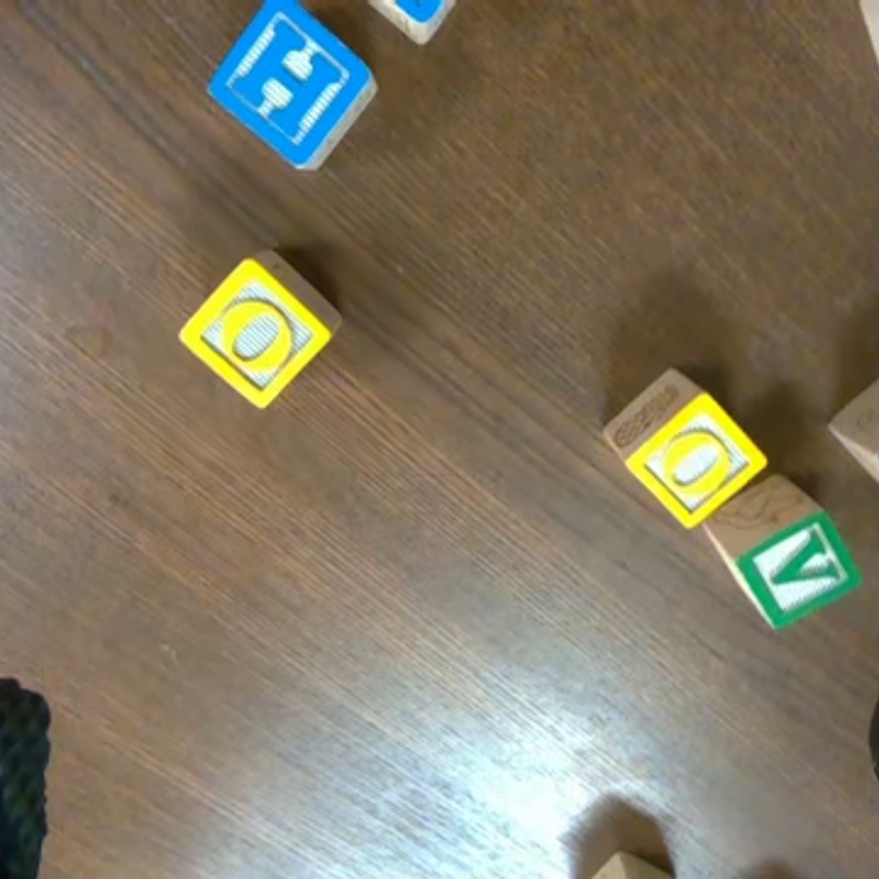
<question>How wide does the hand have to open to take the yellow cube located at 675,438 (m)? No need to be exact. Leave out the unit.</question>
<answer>0.04</answer>
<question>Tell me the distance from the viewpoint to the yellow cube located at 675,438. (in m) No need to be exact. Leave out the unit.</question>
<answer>0.22</answer>
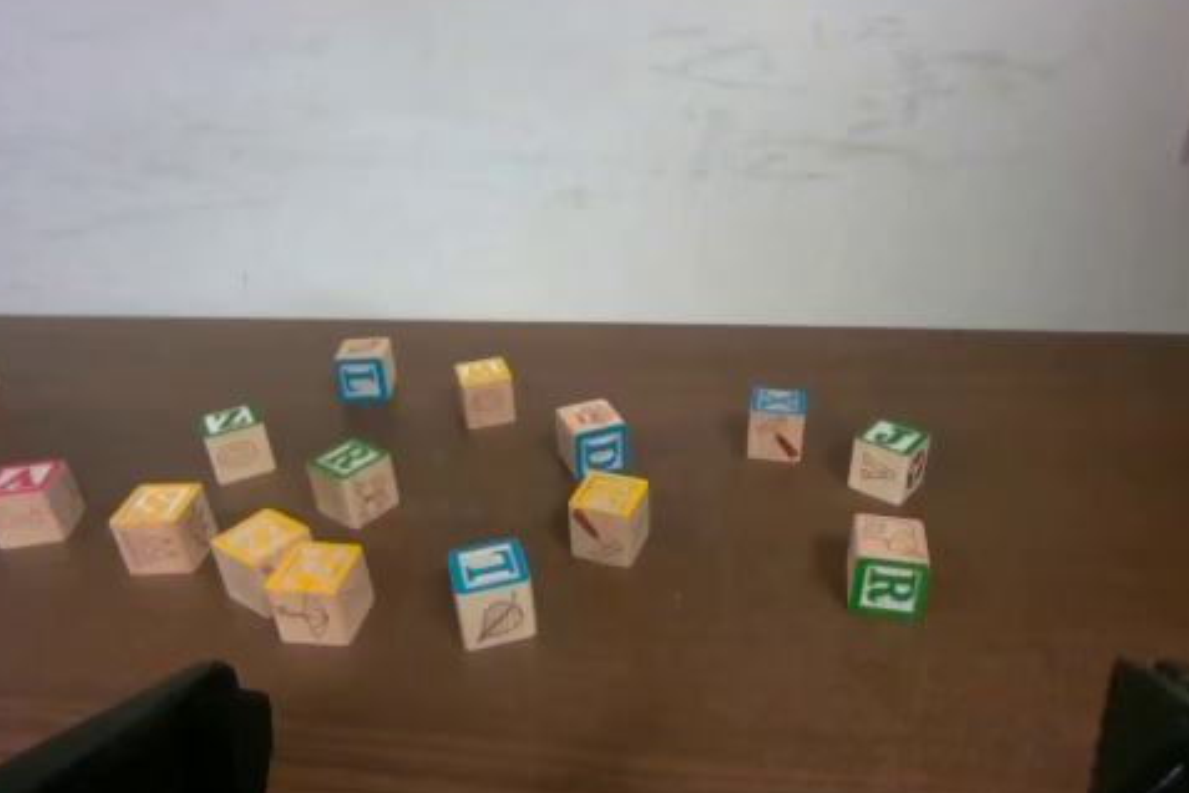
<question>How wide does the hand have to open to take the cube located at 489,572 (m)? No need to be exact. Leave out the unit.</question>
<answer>0.03</answer>
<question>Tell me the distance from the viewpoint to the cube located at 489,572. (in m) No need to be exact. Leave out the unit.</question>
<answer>0.33</answer>
